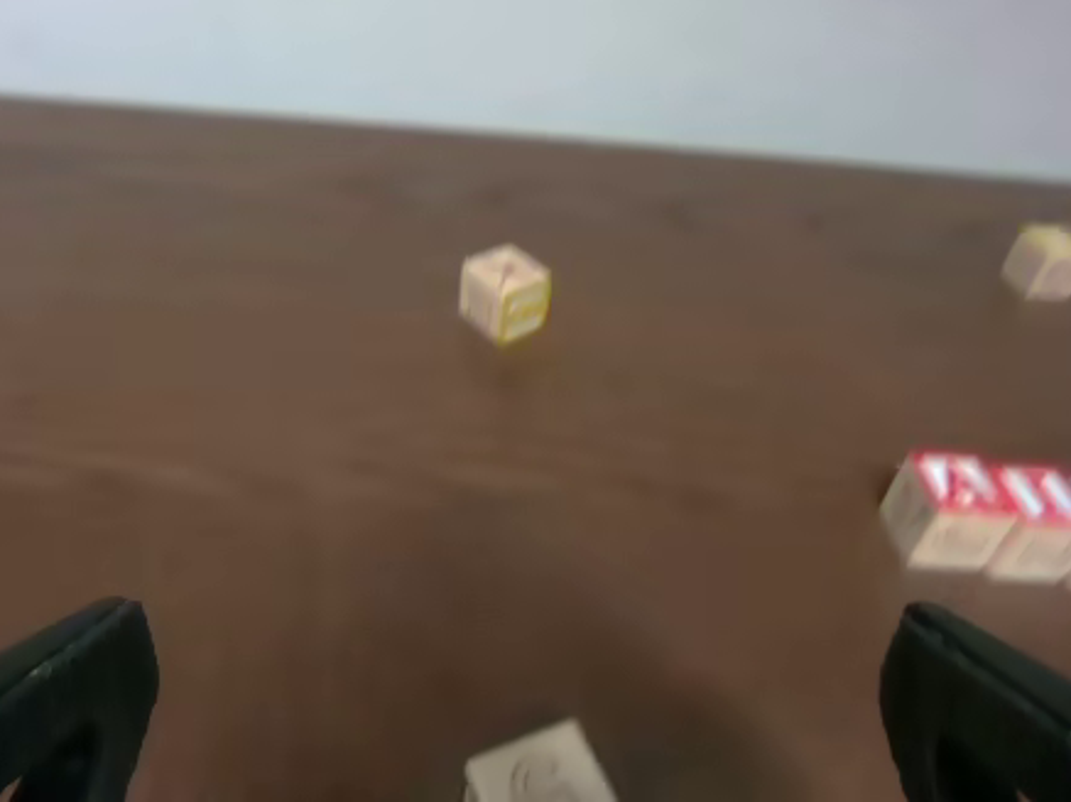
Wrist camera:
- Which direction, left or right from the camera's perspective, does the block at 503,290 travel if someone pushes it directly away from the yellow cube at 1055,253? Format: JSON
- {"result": "left"}
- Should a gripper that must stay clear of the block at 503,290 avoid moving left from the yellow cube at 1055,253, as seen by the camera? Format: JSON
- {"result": "yes"}
